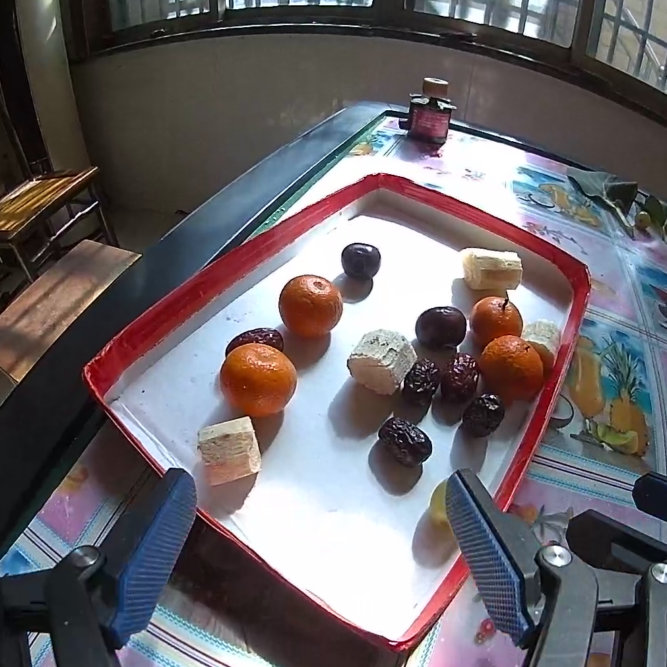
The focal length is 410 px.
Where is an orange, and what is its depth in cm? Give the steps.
Location: (257, 376)
Endpoints: (223, 363), (291, 397)
Apparent span = sqrt((291 - 223)**2 + (397 - 363)**2) = 76 px
Physical span ~ 3.4 cm
Depth = focal length * physical span / apparent span = 410 * 3.4 / 76 = 18.3 cm
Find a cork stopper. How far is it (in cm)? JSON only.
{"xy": [433, 88], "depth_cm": 40.9}
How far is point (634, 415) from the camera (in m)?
0.205
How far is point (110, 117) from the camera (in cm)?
130.3
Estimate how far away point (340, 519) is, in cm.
16.9
